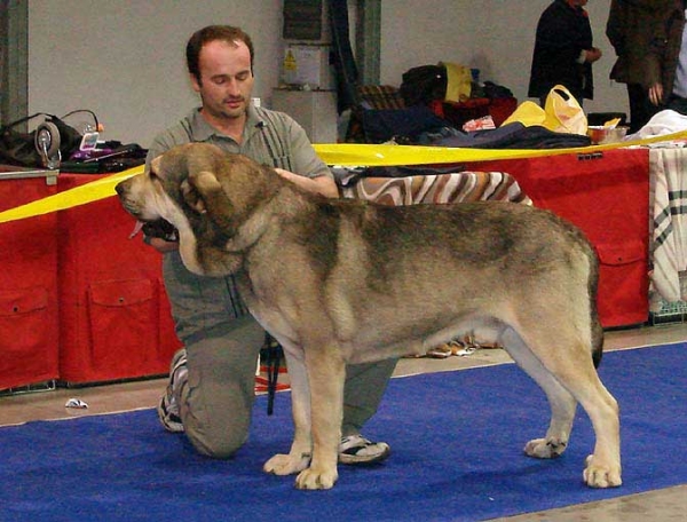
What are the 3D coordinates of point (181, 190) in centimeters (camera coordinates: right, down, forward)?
(-52, -23, 427)

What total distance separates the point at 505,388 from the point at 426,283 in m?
1.82

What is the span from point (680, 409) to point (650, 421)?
309 millimetres

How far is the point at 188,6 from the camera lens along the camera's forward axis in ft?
39.0

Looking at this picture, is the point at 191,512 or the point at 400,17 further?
the point at 400,17

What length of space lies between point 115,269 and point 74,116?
4.78 meters

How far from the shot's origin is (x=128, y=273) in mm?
6129

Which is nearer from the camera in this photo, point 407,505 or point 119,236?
point 407,505

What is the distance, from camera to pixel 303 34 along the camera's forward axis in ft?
40.7

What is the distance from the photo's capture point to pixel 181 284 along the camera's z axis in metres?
4.97

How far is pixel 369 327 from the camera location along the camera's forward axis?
445 centimetres

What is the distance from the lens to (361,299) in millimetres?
4414

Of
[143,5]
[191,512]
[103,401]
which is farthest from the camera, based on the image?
[143,5]

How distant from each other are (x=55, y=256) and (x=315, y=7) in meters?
6.89

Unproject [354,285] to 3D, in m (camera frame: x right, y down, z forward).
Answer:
(0.04, 0.08, 4.40)

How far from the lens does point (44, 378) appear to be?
19.7ft

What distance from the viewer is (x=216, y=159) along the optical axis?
4328 millimetres

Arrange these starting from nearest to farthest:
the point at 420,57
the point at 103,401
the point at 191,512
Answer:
the point at 191,512 → the point at 103,401 → the point at 420,57

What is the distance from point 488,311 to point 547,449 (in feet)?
2.27

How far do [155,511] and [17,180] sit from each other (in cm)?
213

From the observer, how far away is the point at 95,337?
6059 mm

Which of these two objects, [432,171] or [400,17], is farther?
[400,17]

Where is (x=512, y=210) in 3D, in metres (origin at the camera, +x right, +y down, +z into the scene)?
(0.58, -0.17, 4.55)
